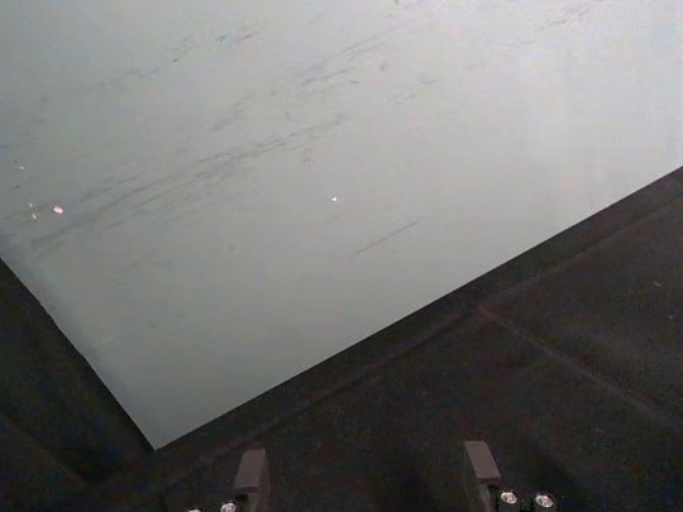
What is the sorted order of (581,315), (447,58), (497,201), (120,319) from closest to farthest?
(581,315) → (120,319) → (447,58) → (497,201)

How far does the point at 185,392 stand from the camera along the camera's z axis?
0.727 metres

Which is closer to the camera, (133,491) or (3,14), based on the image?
(133,491)

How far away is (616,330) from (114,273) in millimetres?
576

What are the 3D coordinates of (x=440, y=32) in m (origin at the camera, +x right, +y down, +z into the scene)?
(0.139, -0.312, 0.697)

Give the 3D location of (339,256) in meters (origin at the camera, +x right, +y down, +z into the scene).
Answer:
(-0.003, 0.000, 0.744)

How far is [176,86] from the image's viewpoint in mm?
611

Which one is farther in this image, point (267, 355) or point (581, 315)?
point (267, 355)

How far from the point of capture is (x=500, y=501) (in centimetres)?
14.6

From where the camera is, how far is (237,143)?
652 millimetres

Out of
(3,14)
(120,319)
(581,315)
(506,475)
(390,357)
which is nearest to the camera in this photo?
(506,475)

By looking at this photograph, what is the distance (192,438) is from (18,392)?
30.0cm

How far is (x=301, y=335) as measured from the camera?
0.761 m

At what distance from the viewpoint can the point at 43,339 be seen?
59.4 centimetres

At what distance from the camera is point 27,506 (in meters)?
0.556

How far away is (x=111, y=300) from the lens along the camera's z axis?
2.155ft

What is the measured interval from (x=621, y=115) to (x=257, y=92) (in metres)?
0.620

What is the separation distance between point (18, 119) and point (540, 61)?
71.4cm

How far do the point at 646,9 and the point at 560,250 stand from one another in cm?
60.8

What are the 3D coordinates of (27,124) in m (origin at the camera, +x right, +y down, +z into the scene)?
(-0.360, -0.151, 0.573)

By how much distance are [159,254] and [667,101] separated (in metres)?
0.882

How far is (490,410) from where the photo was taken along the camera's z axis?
1.046 feet
